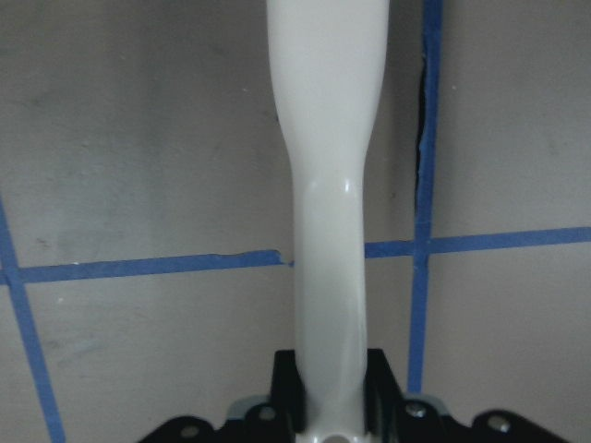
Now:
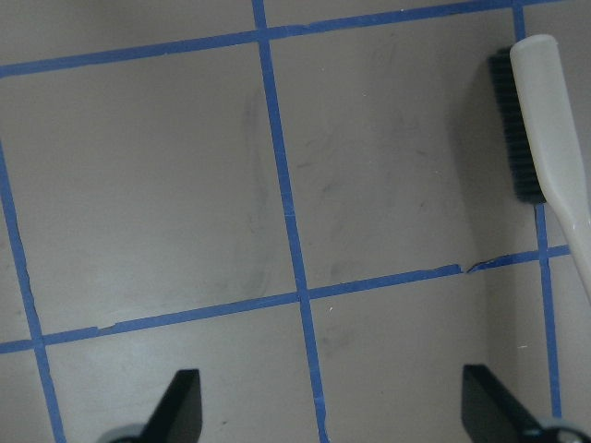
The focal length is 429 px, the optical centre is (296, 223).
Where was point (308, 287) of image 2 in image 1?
[21, 265]
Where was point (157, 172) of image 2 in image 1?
out of view
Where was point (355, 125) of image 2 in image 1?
out of view
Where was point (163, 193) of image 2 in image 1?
out of view
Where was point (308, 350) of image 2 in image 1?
[33, 354]
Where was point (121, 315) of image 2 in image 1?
out of view
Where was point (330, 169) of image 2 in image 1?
[41, 63]
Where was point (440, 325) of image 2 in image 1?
[244, 337]
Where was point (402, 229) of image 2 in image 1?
[180, 185]
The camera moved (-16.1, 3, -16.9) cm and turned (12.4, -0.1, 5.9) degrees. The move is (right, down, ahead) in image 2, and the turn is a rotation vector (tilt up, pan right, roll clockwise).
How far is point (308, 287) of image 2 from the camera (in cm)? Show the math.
In image 1: (21, 265)
Lens distortion: small
Corrected for the turn = (21, 265) rotated by (-12.4, 0.1, -5.9) degrees = (18, 392)
Shift in x = 18 − 308 = -290 px
Pixels from centre = 18 − 296 = -278 px
Depth = (focal length × move right − pixels from centre × move ahead) ÷ shift = (429 × (-16.1) − (-278) × (-16.9)) ÷ (-290) = (-6906.9 − 4698.2) ÷ (-290) = -11605.1 ÷ (-290) = 40.0 cm
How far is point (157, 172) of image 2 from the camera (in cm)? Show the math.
In image 1: out of view, so can't triangulate
Depth by eye ≈ 37.9 cm
